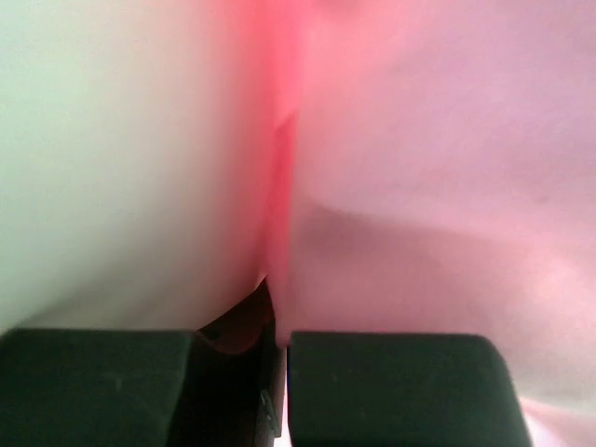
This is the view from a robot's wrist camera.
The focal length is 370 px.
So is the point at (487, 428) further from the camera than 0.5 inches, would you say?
Yes.
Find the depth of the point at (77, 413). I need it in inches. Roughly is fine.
1 inch.
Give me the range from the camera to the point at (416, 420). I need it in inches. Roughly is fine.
1 inch.
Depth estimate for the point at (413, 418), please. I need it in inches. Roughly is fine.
1 inch.
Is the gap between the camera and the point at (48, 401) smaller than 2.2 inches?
Yes.
